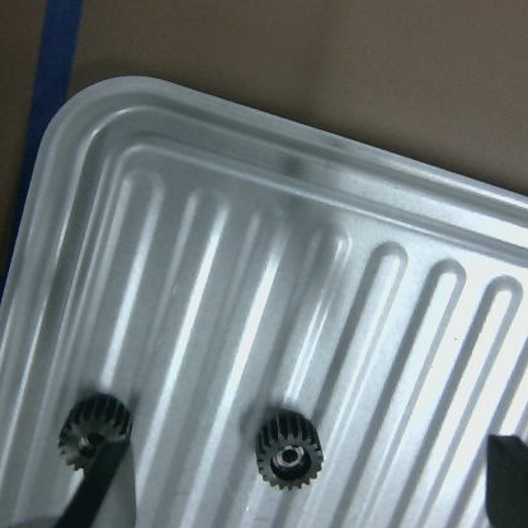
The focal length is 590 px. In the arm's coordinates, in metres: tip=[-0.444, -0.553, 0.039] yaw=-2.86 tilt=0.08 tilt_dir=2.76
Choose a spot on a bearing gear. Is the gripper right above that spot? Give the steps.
Bearing gear: pixel (290, 449)
Going straight down, the gripper lands at: (291, 393)
Gap right in the picture ≈ -0.002 m
Gap up in the picture ≈ -0.016 m
Picture right, in the arm's axes = (cos(yaw), sin(yaw)) = (cos(-2.86), sin(-2.86)) = (-0.961, -0.278)
Picture up, in the arm's axes = (-sin(yaw), cos(yaw)) = (0.278, -0.961)
Move = gap right × picture right + gap up × picture up = -0.002 × (-0.961, -0.278) + (-0.016) × (0.278, -0.961) = (-0.003, 0.016) m
New position = tip + move = (-0.444, -0.553) + (-0.003, 0.016) = (-0.447, -0.537) m
Length of the move = √((-0.003)² + 0.016²) = 0.016 m
Lined up (within 0.02 m)? 0.016 < 0.02, so yes
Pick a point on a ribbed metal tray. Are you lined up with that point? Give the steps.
Ribbed metal tray: pixel (225, 262)
Going straight down, the gripper lands at: (291, 393)
Gap right in the picture ≈ -0.021 m
Gap up in the picture ≈ 0.047 m
Picture right, in the arm's axes = (cos(yaw), sin(yaw)) = (cos(-2.86), sin(-2.86)) = (-0.961, -0.278)
Picture up, in the arm's axes = (-sin(yaw), cos(yaw)) = (0.278, -0.961)
Move = gap right × picture right + gap up × picture up = -0.021 × (-0.961, -0.278) + 0.047 × (0.278, -0.961) = (0.033, -0.039) m
New position = tip + move = (-0.444, -0.553) + (0.033, -0.039) = (-0.411, -0.592) m
Length of the move = √(0.033² + (-0.039)²) = 0.051 m
Lined up (within 0.02 m)? 0.051 ≥ 0.02, so no
